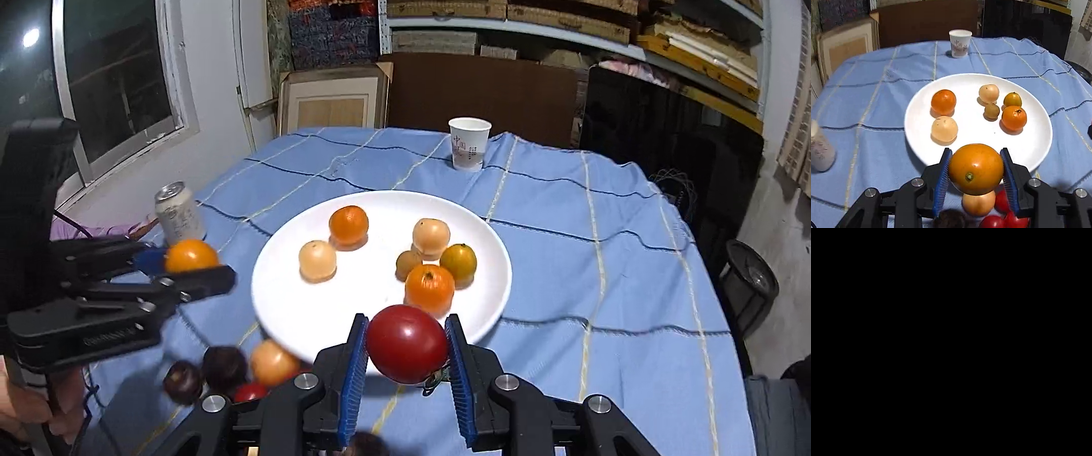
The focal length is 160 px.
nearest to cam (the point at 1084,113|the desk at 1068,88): point at 1084,113
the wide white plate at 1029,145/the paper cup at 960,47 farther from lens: paper cup
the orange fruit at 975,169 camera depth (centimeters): 9
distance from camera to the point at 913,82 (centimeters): 40
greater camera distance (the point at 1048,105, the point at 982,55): point at 982,55
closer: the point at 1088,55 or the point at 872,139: point at 872,139
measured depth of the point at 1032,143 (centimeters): 24
